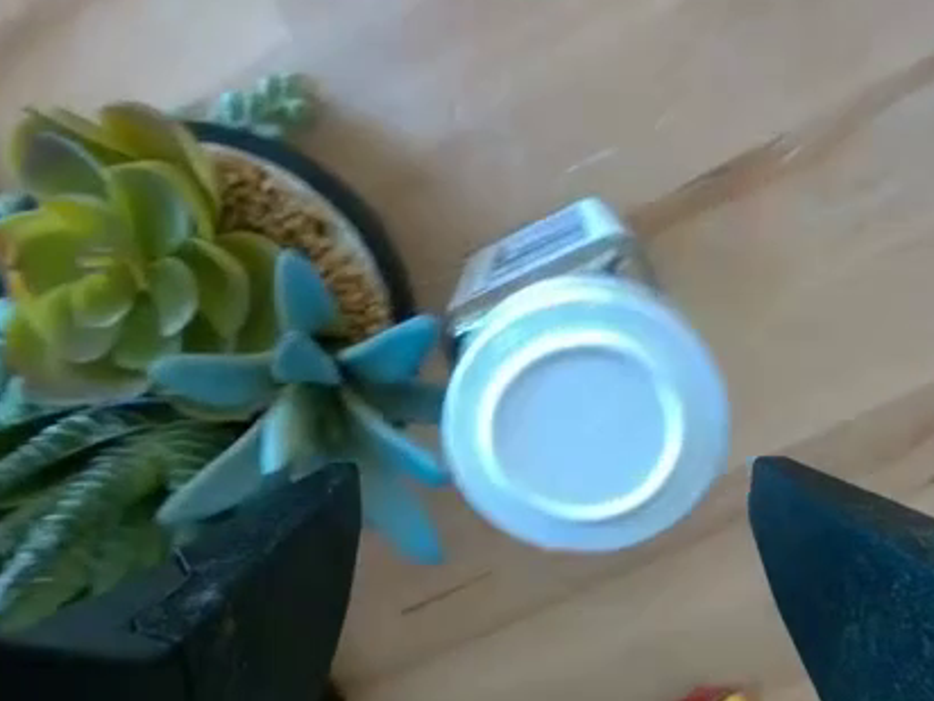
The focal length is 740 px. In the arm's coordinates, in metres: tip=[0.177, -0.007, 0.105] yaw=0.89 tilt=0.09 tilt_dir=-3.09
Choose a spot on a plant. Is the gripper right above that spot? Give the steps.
Plant: at (146, 289)
Going straight down, the gripper lands at: (545, 468)
Gap right in the picture ≈ -0.078 m
Gap up in the picture ≈ 0.023 m
Picture right, in the arm's axes = (cos(yaw), sin(yaw)) = (cos(0.89), sin(0.89)) = (0.629, 0.777)
Picture up, in the arm's axes = (-sin(yaw), cos(yaw)) = (-0.777, 0.629)
Move = gap right × picture right + gap up × picture up = -0.078 × (0.629, 0.777) + 0.023 × (-0.777, 0.629) = (-0.067, -0.046) m
New position = tip + move = (0.177, -0.007) + (-0.067, -0.046) = (0.110, -0.053) m
Distance to move = √((-0.067)² + (-0.046)²) = 0.081 m
Lined up (within 0.02 m)? 0.081 ≥ 0.02, so no
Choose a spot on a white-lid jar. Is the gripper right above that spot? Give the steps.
White-lid jar: at (586, 411)
Going straight down, the gripper lands at: (545, 468)
Gap right in the picture ≈ 0.006 m
Gap up in the picture ≈ 0.010 m
Picture right, in the arm's axes = (cos(yaw), sin(yaw)) = (cos(0.89), sin(0.89)) = (0.629, 0.777)
Picture up, in the arm's axes = (-sin(yaw), cos(yaw)) = (-0.777, 0.629)
Move = gap right × picture right + gap up × picture up = 0.006 × (0.629, 0.777) + 0.010 × (-0.777, 0.629) = (-0.004, 0.011) m
New position = tip + move = (0.177, -0.007) + (-0.004, 0.011) = (0.173, 0.004) m
Distance to move = √((-0.004)² + 0.011²) = 0.012 m
Lined up (within 0.02 m)? 0.012 < 0.02, so yes
